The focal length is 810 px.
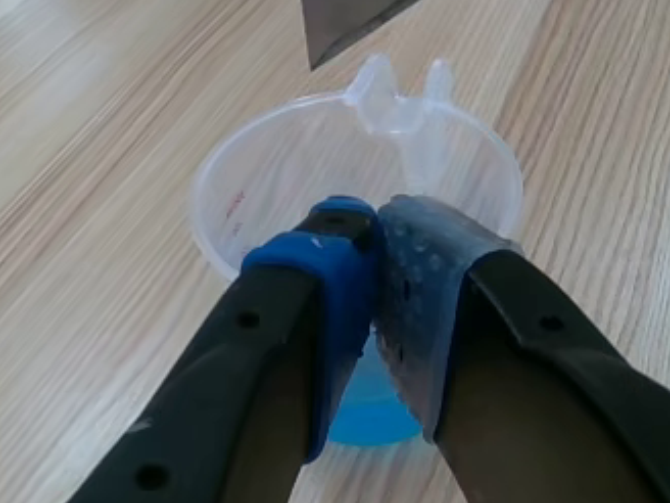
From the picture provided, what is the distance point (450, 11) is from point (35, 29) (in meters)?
0.253

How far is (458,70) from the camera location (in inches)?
16.44

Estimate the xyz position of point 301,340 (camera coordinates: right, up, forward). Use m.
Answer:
(-0.004, -0.010, 0.093)

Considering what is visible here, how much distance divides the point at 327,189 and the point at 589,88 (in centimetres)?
19.5

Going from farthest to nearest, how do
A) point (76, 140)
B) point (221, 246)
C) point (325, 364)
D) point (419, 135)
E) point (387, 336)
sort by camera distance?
point (76, 140) > point (419, 135) > point (221, 246) > point (387, 336) > point (325, 364)

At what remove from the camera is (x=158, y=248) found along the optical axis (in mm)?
341

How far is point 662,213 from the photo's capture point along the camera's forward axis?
333 mm

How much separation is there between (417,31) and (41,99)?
210 mm

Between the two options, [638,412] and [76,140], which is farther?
[76,140]

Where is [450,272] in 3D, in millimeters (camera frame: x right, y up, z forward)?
(15, -3, 103)

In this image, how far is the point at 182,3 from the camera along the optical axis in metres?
0.496

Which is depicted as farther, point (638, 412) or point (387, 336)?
point (387, 336)

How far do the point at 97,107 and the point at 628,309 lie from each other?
0.282 metres

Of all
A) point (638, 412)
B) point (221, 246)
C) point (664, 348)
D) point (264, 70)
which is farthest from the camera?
point (264, 70)

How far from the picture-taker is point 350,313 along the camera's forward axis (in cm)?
11.3

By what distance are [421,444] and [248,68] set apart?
248 millimetres

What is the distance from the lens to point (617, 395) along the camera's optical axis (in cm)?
7.6

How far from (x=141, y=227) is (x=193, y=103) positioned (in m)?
0.094

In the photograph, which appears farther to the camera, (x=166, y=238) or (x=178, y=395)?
(x=166, y=238)

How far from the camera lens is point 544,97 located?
39.6 cm

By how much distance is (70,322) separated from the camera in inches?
12.44

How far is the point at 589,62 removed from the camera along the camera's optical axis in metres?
0.414

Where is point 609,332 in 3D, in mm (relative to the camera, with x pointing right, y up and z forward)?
(98, -29, 293)
